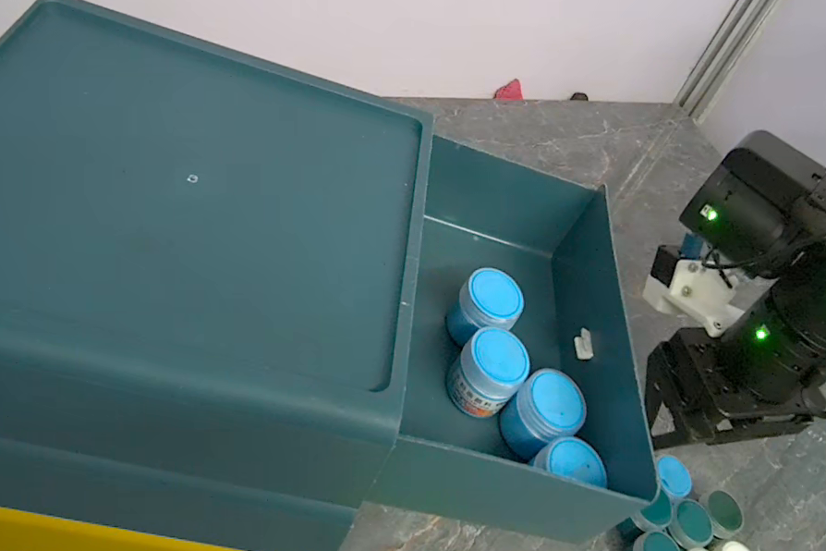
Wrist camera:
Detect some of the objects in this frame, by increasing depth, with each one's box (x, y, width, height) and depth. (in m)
1. blue-lidded jar: [500, 369, 86, 90], 0.408 m
2. blue-lidded jar: [446, 328, 84, 90], 0.427 m
3. blue-lidded jar: [616, 488, 58, 53], 0.471 m
4. small teal jar: [667, 500, 46, 49], 0.472 m
5. blue-lidded jar: [655, 455, 37, 46], 0.496 m

